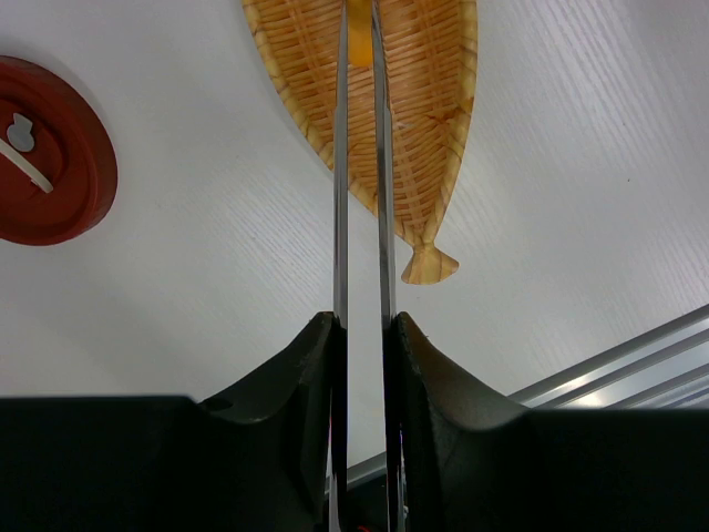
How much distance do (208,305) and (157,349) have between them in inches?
2.57

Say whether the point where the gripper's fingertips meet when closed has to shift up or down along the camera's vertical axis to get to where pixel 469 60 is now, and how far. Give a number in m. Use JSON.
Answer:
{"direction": "up", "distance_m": 0.119}

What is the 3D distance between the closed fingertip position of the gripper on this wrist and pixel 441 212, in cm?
10.2

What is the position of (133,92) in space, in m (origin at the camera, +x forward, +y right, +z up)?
(0.255, -0.135, 0.104)

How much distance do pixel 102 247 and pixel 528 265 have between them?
0.295 m

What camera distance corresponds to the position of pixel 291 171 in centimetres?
27.0

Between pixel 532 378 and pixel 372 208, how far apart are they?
0.640ft

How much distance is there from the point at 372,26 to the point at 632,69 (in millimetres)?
144

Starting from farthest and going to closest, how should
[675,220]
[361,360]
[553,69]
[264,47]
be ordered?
1. [361,360]
2. [675,220]
3. [553,69]
4. [264,47]

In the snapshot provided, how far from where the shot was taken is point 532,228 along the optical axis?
10.89 inches

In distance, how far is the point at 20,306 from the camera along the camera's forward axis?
13.00 inches

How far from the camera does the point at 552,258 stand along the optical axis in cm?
28.5

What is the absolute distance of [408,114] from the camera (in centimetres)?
23.9

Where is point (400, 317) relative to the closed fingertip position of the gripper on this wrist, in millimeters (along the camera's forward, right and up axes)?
(-10, 12, 3)

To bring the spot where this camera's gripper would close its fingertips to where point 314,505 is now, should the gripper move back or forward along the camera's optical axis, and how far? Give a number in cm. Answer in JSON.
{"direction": "back", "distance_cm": 5.6}

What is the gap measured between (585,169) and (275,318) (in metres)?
0.229

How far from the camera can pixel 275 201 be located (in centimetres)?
27.9

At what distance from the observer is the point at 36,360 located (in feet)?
1.164

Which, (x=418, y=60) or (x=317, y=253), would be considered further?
(x=317, y=253)

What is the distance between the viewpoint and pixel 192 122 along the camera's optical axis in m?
0.260

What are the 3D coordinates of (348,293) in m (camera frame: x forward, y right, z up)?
(0.305, -0.008, -0.019)

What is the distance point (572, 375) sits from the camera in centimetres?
32.6

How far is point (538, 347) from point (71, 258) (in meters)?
0.346

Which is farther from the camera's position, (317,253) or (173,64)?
(317,253)

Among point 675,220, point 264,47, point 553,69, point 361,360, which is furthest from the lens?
point 361,360

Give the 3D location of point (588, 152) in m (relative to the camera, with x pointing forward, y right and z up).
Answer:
(0.253, 0.135, 0.067)

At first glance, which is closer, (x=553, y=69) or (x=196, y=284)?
(x=553, y=69)
